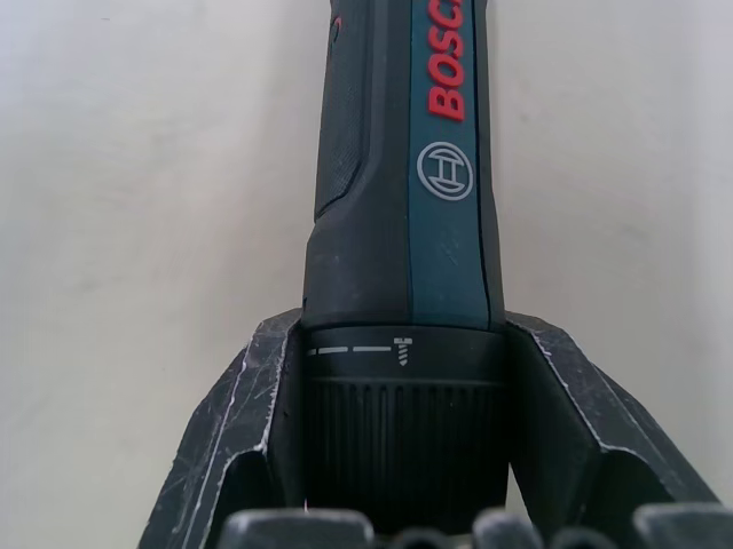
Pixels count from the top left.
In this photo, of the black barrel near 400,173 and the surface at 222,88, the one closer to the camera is the black barrel near 400,173.
